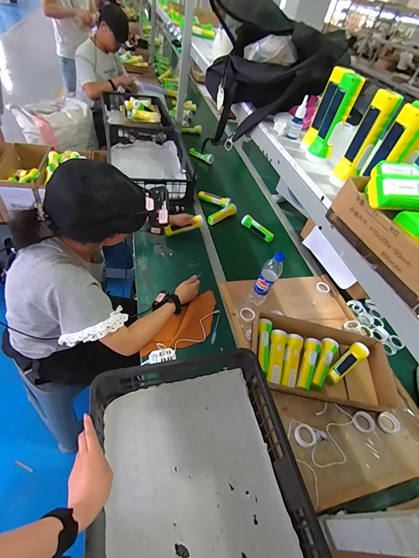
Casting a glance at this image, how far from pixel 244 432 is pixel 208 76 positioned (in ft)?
3.490

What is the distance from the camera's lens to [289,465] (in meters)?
0.573

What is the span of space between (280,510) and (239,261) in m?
0.998

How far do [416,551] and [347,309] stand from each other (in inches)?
32.53

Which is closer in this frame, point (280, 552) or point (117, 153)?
point (280, 552)

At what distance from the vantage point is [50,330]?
31.50 inches

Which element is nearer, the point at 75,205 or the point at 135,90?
the point at 75,205

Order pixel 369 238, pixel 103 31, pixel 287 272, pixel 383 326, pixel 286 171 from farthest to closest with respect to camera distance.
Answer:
pixel 103 31 → pixel 286 171 → pixel 287 272 → pixel 383 326 → pixel 369 238

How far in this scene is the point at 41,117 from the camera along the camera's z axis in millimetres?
1804

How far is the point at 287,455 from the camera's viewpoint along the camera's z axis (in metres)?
0.581

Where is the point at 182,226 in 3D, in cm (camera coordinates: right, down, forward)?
(-11.6, -22.3, 118.6)

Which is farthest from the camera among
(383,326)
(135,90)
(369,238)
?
(135,90)

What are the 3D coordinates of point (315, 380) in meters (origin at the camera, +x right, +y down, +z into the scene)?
(0.305, 0.291, 0.803)

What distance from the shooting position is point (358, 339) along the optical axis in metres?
0.927

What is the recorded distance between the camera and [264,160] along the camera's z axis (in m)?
1.886

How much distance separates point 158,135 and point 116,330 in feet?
4.564

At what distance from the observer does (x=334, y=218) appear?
45.0 centimetres

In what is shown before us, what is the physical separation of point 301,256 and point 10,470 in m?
1.533

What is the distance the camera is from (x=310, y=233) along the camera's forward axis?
4.029 feet

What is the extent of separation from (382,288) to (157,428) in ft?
3.412

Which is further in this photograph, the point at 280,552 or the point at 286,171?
the point at 286,171

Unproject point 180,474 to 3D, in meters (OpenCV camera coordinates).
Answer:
(-0.065, 0.441, 0.629)

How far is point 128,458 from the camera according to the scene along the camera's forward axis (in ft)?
2.083
